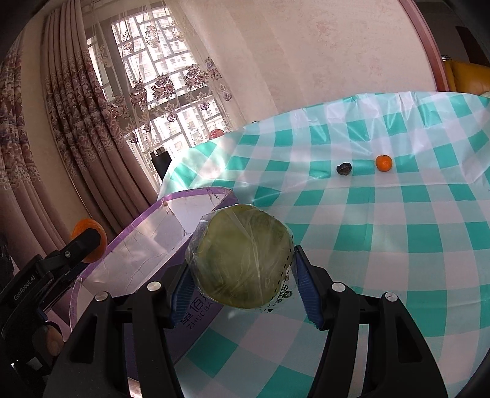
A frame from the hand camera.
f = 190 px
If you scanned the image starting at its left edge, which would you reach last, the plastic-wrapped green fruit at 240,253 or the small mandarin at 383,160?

the small mandarin

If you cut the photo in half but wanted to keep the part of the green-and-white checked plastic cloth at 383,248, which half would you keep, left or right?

right

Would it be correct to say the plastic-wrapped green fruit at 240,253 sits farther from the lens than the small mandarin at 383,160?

no

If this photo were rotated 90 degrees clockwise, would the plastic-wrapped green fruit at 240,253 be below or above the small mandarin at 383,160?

above

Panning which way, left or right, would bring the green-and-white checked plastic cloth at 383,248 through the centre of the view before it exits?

right

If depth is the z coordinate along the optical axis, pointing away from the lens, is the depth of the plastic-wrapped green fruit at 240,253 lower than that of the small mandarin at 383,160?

yes

